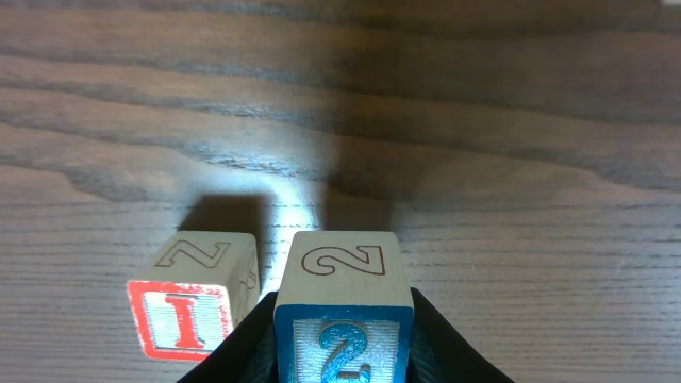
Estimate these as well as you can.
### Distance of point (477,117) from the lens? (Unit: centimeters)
It's about 10.6cm away.

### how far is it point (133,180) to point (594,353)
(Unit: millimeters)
My estimate is 189mm.

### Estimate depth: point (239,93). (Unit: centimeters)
That's 10.6cm.

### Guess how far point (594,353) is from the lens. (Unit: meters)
It's about 0.138m away.

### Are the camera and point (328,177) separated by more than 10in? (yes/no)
no

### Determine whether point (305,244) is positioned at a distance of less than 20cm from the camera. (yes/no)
yes

